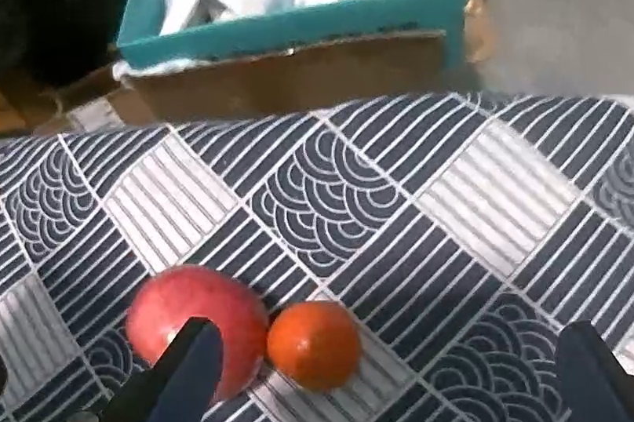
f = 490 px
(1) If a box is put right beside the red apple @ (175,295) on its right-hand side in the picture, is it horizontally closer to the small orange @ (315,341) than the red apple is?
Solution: Yes
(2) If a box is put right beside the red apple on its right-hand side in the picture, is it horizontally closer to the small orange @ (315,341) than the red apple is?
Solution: Yes
